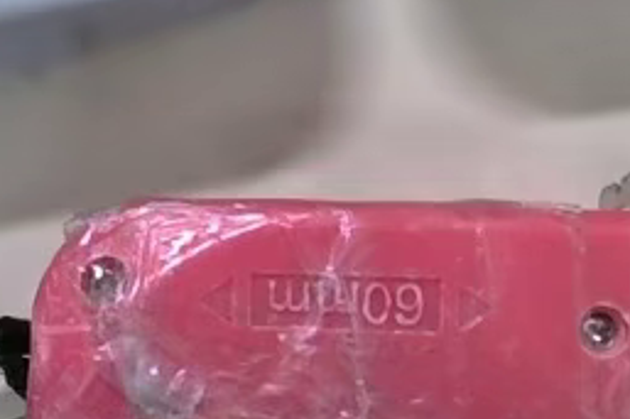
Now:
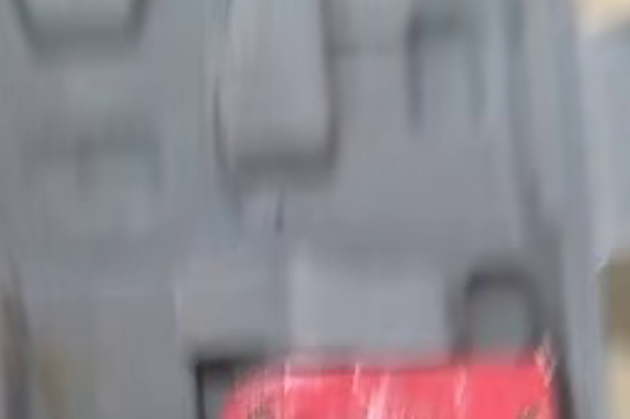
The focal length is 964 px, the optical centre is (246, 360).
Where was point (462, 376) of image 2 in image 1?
moved
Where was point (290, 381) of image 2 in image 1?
moved
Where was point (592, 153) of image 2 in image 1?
out of view
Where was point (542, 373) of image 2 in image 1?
moved
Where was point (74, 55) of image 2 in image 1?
out of view
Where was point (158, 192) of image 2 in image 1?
out of view
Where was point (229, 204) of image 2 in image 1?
out of view
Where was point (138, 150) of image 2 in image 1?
out of view
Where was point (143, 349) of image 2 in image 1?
out of view
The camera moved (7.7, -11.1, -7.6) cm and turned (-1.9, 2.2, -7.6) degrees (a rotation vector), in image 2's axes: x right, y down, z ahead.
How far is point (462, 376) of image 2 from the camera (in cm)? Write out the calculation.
Same point in image 1: it moved, so can't triangulate
Estimated depth ~ 15.7 cm
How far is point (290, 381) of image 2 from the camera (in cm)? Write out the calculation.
Same point in image 1: it moved, so can't triangulate
Estimated depth ~ 15.9 cm
